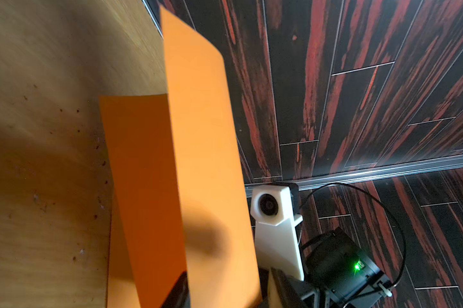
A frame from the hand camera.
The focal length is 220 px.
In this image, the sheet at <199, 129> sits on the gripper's left.
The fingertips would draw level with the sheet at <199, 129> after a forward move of 32mm.
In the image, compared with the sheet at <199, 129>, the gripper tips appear lower.
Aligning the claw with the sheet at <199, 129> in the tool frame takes 13mm left and 54mm up.
